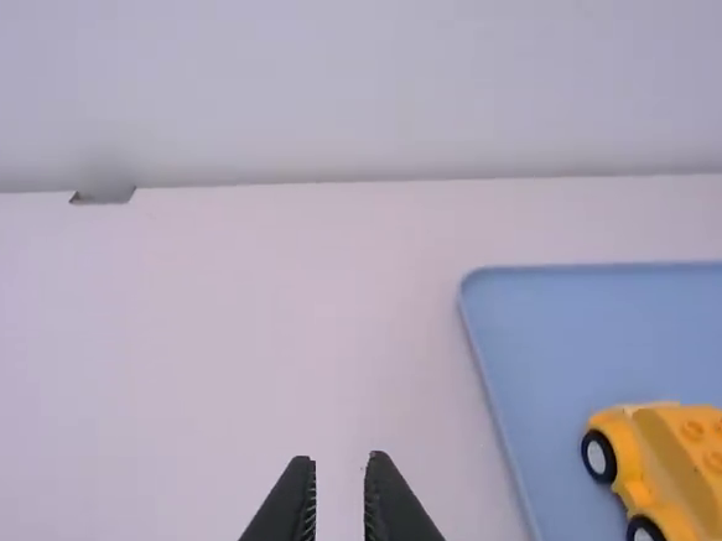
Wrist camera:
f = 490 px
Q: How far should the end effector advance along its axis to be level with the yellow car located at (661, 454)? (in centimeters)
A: about 10.7 cm
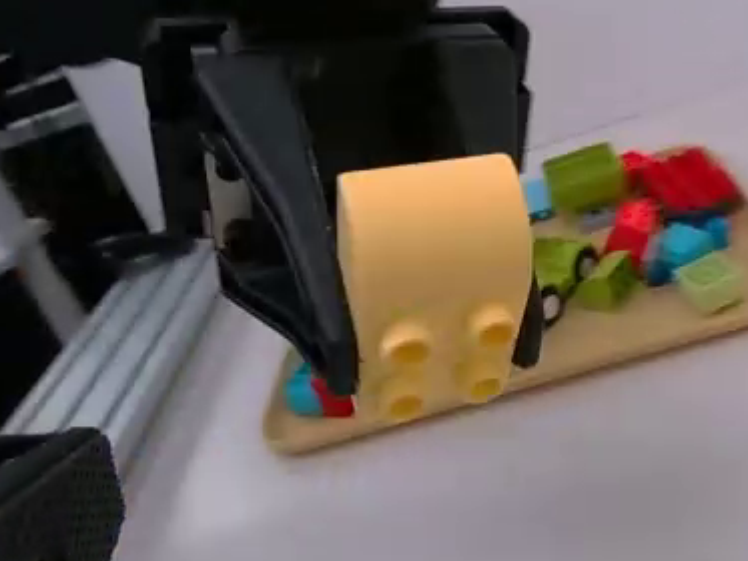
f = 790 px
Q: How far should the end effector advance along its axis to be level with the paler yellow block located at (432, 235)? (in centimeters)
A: about 4.6 cm
